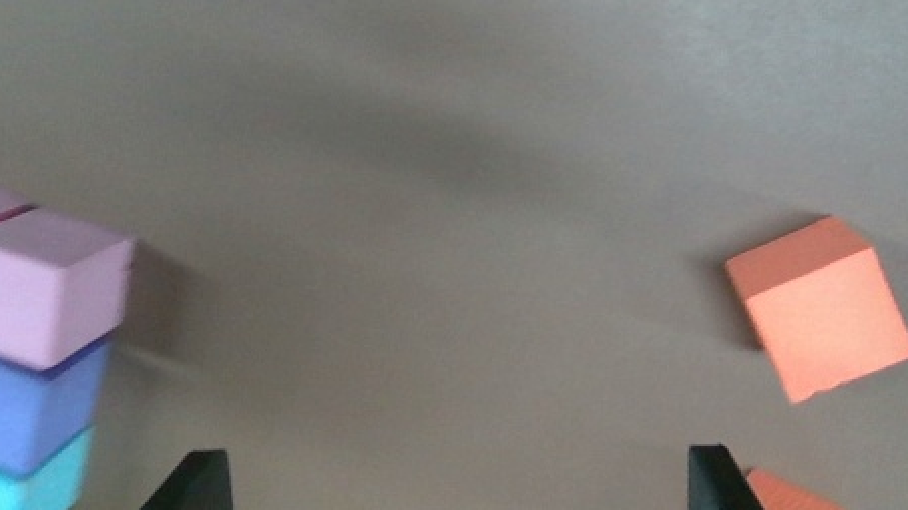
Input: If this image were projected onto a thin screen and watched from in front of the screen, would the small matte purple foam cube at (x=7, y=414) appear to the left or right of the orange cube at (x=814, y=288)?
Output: Left.
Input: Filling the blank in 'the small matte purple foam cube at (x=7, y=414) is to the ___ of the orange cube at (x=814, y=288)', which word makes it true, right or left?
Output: Left.
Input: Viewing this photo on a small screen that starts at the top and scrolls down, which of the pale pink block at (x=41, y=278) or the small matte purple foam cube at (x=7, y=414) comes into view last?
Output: The small matte purple foam cube.
